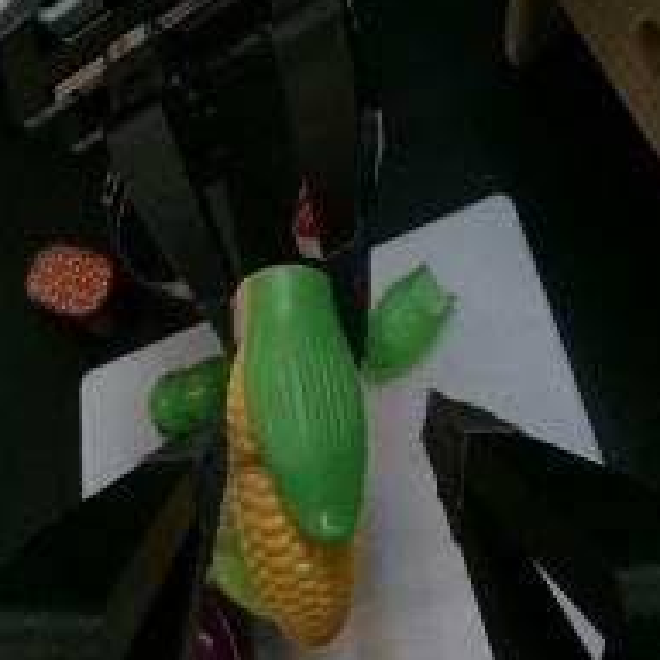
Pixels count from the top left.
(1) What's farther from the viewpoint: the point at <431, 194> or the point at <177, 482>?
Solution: The point at <431, 194>
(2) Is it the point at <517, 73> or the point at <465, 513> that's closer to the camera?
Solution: The point at <465, 513>
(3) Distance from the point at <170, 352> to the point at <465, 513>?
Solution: 0.234 m
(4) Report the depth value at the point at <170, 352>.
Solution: 0.320 m
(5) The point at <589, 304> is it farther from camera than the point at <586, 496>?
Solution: Yes
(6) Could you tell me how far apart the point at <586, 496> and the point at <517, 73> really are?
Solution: 0.289 m
